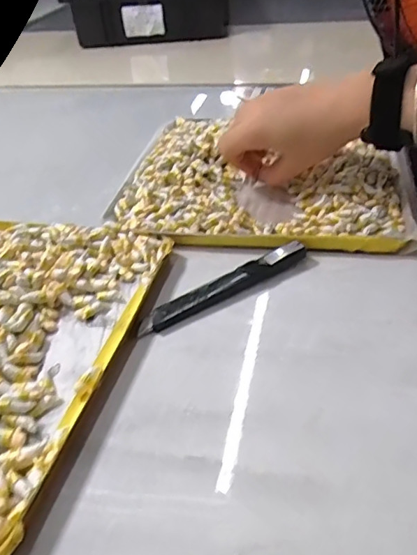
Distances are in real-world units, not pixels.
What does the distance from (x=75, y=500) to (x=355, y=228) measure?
25.5 centimetres

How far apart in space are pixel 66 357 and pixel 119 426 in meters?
0.06

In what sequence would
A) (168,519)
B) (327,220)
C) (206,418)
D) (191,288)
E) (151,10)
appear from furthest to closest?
(151,10)
(327,220)
(191,288)
(206,418)
(168,519)

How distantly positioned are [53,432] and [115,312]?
0.303ft

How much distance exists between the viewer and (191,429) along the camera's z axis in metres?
0.26

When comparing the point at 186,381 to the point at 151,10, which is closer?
the point at 186,381

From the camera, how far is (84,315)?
1.051 feet

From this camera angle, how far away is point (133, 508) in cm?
22.5

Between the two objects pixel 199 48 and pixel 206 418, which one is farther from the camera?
pixel 199 48

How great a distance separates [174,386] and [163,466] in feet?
0.15

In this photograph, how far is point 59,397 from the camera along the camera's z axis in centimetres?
27.2

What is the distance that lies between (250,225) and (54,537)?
0.803ft

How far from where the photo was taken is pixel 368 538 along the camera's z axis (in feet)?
0.68

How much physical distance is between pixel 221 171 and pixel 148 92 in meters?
0.32

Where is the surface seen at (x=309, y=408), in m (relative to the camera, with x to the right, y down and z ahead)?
(0.051, 0.066, 0.256)

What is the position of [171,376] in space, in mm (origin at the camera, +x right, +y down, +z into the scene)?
(-21, 55, 283)

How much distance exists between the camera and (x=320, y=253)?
1.187 ft

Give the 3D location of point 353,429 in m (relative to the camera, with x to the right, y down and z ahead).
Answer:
(0.070, 0.074, 0.247)

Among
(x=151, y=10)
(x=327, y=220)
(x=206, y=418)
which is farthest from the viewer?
(x=151, y=10)

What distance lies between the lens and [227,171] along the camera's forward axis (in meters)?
0.46

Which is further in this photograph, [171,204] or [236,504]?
[171,204]

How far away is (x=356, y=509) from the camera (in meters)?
0.22

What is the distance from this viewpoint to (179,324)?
0.32 m
